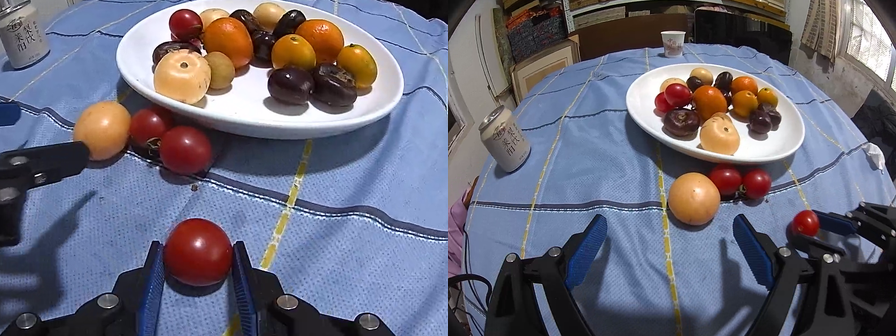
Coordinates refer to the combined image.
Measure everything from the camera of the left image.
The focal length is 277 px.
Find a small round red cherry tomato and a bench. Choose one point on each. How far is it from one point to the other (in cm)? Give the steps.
Small round red cherry tomato: pixel (198, 252), depth ~ 10.9 cm
Bench: pixel (399, 197), depth ~ 14.3 cm
Difference across the image ~ 12.9 cm
Depth difference = 14.3 - 10.9 = 3.4 cm
Straight-line distance = sqrt(difference across the image**2 + depth difference**2) = sqrt(12.9**2 + 3.4**2) = 13.3 cm
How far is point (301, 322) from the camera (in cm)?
6.7
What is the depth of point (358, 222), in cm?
13.6
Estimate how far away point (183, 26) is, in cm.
21.1
